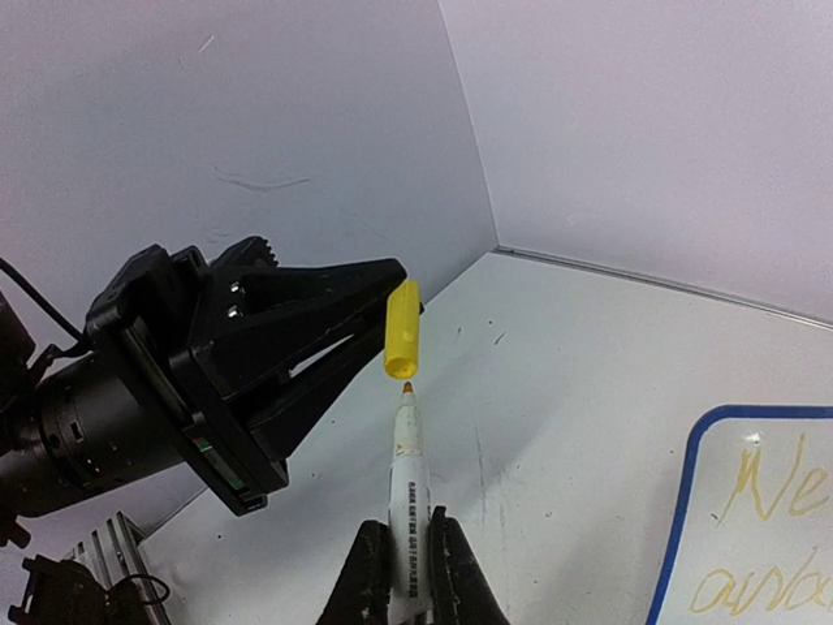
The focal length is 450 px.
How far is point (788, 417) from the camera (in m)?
0.155
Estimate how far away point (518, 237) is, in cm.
77.9
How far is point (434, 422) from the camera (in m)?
0.494
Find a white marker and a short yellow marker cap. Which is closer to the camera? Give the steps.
White marker: at (409, 513), depth ≈ 9.1 cm
Short yellow marker cap: at (404, 302), depth ≈ 15.3 cm
Comparison: 9.1 < 15.3
Answer: white marker
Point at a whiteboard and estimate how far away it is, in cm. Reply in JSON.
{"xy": [750, 554], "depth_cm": 16.0}
